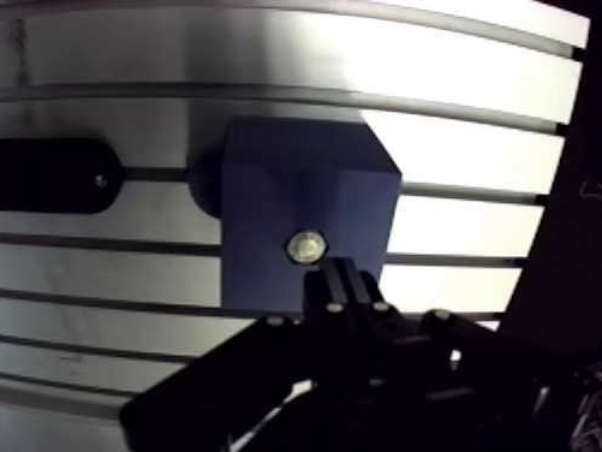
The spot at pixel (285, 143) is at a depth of 205 millimeters.
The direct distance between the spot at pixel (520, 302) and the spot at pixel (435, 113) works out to 1617 millimeters.
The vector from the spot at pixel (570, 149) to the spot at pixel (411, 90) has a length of 1391 millimeters.
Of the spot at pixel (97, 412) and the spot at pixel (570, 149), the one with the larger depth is the spot at pixel (570, 149).
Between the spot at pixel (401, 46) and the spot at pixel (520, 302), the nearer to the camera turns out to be the spot at pixel (401, 46).
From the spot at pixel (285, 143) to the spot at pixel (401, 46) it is 86 millimeters.
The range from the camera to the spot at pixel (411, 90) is 238 millimeters.
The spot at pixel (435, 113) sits 252 millimeters from the camera.
